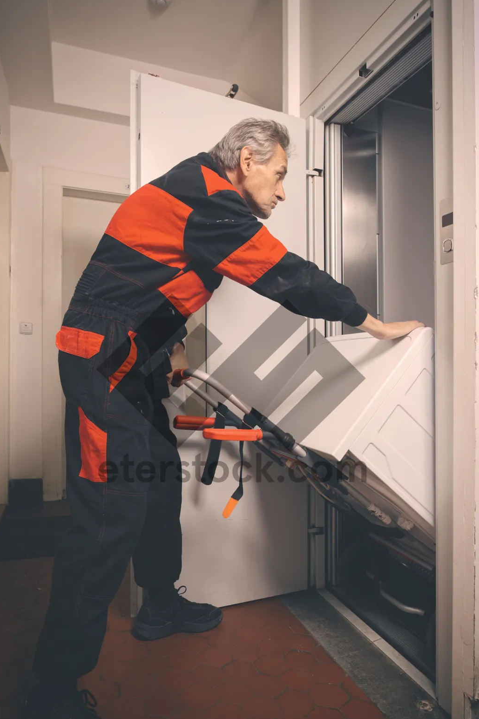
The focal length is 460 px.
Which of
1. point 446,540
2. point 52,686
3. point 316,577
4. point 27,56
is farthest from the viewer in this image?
point 27,56

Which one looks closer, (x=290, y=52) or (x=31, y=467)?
(x=290, y=52)

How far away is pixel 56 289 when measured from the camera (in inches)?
126

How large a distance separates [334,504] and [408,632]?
63 centimetres

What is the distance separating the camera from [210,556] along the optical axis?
1.72 metres

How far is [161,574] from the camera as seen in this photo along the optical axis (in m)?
1.55

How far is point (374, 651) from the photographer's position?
1523mm

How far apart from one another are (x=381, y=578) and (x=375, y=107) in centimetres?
210

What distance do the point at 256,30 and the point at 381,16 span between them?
4.74 feet

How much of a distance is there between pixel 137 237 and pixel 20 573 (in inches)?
67.7

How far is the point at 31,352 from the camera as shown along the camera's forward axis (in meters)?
3.15

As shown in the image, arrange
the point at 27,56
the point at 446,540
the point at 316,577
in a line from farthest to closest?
the point at 27,56 > the point at 316,577 > the point at 446,540

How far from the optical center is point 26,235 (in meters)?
3.15

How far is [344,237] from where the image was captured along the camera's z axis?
2.04m

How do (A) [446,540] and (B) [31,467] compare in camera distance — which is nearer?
(A) [446,540]

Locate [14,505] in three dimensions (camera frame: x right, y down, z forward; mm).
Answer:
(-1548, 1007, 3072)

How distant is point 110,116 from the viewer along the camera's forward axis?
10.6 ft

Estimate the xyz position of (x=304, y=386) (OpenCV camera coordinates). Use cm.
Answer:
(22, 9, 153)

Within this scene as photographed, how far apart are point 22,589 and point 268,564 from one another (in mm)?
1061

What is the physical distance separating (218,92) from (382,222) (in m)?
1.89

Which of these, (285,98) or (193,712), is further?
(285,98)

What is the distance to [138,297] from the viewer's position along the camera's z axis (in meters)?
1.18

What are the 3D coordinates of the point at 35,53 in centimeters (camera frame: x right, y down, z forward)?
(-117, -175, 269)
